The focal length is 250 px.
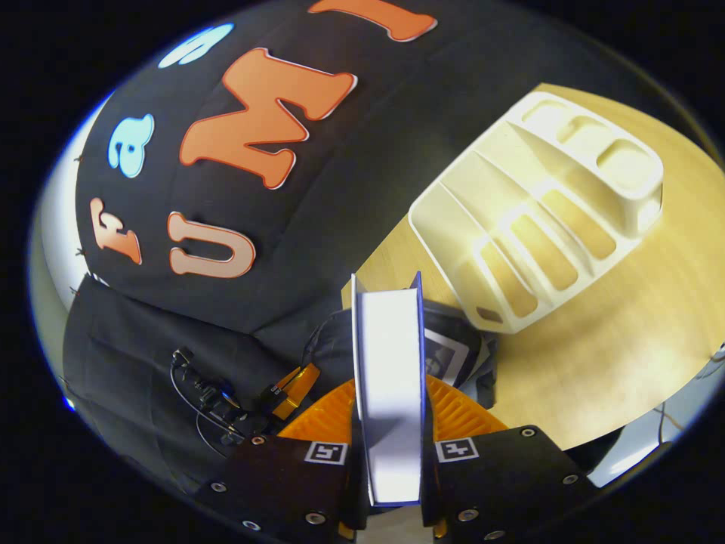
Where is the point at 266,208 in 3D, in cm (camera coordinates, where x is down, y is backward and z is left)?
(-18.3, -56.3, 24.7)

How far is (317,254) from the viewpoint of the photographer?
727 mm

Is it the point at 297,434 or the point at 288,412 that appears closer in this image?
the point at 297,434

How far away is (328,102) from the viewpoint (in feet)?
1.224

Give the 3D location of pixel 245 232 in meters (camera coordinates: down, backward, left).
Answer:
(-0.124, -0.596, 0.324)

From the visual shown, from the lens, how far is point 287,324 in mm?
836

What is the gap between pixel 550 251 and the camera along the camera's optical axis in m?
0.314

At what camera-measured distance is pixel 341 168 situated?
1.723 ft

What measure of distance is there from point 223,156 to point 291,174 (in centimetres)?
17.8

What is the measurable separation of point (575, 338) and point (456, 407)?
0.314m

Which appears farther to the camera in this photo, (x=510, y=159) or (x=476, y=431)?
(x=510, y=159)

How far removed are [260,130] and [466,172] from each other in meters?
0.420

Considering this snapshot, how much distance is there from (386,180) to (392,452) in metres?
0.620

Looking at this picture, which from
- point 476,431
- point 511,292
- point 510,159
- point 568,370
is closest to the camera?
point 476,431

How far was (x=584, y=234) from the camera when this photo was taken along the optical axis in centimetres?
26.2

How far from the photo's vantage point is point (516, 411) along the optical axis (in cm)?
27.2

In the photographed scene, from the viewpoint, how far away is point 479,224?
0.402 metres

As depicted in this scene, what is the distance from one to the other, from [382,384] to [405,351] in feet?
0.069

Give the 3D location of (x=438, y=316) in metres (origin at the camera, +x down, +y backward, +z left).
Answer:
(0.097, -0.432, -0.143)

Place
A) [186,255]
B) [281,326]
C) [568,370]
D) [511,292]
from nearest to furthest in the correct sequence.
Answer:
[568,370]
[511,292]
[186,255]
[281,326]

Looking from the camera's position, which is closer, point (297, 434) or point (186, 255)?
point (297, 434)

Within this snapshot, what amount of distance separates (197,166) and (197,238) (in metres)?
0.232

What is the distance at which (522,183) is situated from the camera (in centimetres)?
32.3
